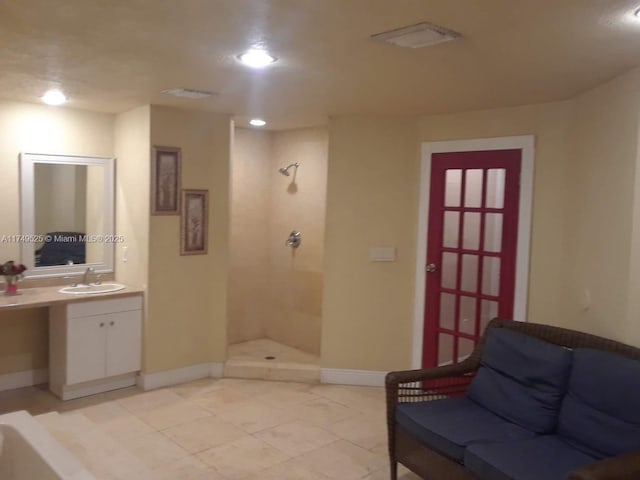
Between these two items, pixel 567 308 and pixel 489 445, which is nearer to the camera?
pixel 489 445

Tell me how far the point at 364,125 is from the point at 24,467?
3317mm

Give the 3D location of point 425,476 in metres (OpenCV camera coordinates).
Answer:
(0.54, 1.21, 2.82)

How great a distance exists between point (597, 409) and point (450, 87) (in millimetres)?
1968

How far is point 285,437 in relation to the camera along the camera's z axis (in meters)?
3.64

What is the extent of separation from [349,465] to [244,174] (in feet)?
10.9

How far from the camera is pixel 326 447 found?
11.5 ft

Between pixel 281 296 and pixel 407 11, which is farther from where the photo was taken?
pixel 281 296

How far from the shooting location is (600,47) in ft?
8.02

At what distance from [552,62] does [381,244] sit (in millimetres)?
2174

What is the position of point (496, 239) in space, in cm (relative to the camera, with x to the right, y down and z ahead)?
(132, 0, 409)

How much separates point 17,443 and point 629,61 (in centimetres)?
343

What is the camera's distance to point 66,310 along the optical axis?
407 centimetres

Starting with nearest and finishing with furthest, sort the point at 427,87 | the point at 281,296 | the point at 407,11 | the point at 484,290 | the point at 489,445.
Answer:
the point at 407,11 → the point at 489,445 → the point at 427,87 → the point at 484,290 → the point at 281,296

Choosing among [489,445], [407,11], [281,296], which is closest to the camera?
[407,11]

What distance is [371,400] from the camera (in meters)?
4.33

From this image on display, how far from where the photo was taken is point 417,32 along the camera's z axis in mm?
2260

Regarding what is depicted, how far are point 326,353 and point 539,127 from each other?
8.08 ft

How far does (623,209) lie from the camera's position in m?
2.87

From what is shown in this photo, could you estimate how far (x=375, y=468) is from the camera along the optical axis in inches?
128

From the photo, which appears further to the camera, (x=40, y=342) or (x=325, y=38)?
(x=40, y=342)

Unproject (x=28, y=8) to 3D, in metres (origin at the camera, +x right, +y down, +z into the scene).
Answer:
(-1.13, -0.90, 2.12)

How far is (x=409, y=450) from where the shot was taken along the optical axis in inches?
115
